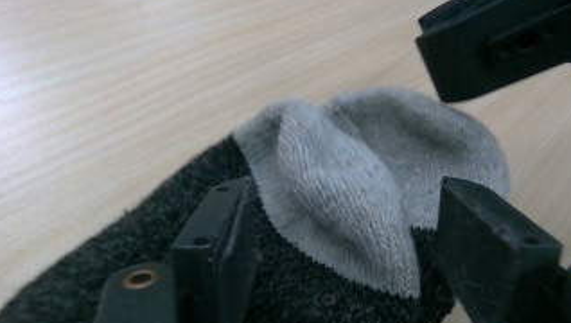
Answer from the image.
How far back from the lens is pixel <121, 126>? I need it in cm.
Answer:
21.4 centimetres.
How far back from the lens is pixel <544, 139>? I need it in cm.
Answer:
26.3 centimetres.
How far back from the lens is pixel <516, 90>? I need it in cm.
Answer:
29.6 centimetres.
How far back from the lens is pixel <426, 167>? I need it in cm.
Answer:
15.4 centimetres.
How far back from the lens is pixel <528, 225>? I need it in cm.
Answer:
7.2 centimetres.
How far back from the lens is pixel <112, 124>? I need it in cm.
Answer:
21.4 centimetres.
